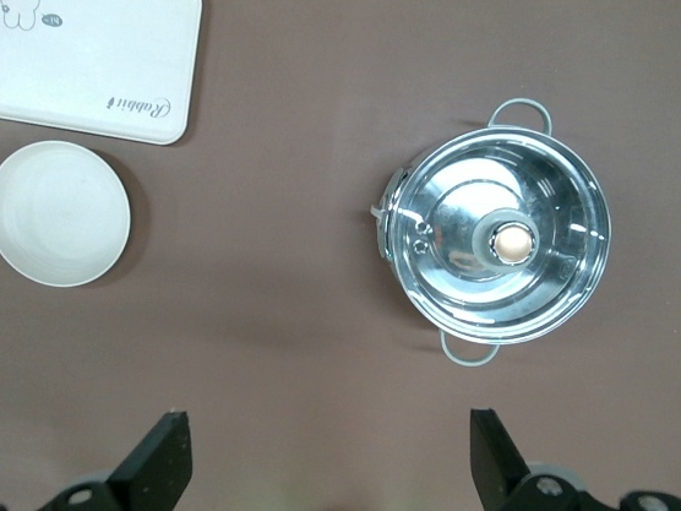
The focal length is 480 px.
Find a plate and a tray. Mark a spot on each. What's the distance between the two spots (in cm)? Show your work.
Plate: pixel (58, 207), depth ≈ 65.9 cm
Tray: pixel (82, 44), depth ≈ 63.7 cm
Difference across the image ≈ 22.5 cm
Depth difference = 65.9 − 63.7 = 2.2 cm
Straight-line distance = √(difference across the image² + depth difference²) = √(22.5² + 2.2²) = 22.6 cm
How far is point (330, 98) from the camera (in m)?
0.641
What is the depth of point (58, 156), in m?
0.645
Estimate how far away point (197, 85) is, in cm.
64.2
